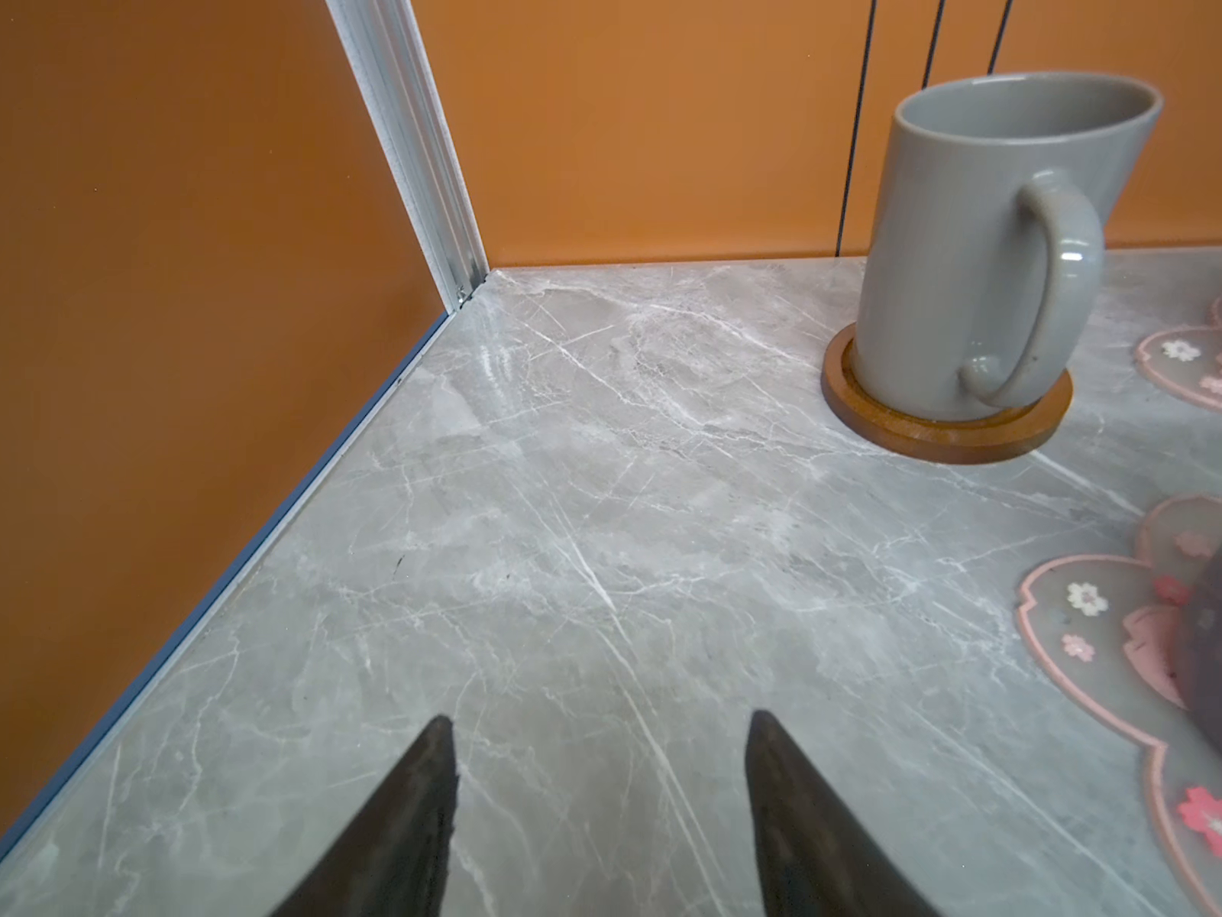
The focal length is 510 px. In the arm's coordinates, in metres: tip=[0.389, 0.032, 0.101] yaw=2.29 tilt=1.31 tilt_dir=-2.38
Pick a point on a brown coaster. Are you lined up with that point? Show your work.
Brown coaster: at (999, 437)
Spot straight below the gripper: (640, 872)
Error right in the picture ≈ 0.172 m
Error up in the picture ≈ 0.138 m
Picture right, in the arm's axes = (cos(yaw), sin(yaw)) = (cos(2.29), sin(2.29)) = (-0.659, 0.752)
Picture up, in the arm's axes = (-sin(yaw), cos(yaw)) = (-0.752, -0.659)
Move = error right × picture right + error up × picture up = 0.172 × (-0.659, 0.752) + 0.138 × (-0.752, -0.659) = (-0.217, 0.038) m
Target = tip + move = (0.389, 0.032) + (-0.217, 0.038) = (0.172, 0.070) m
Length of the move = √((-0.217)² + 0.038²) = 0.220 m
Lined up (within 0.02 m)? 0.220 ≥ 0.02, so no
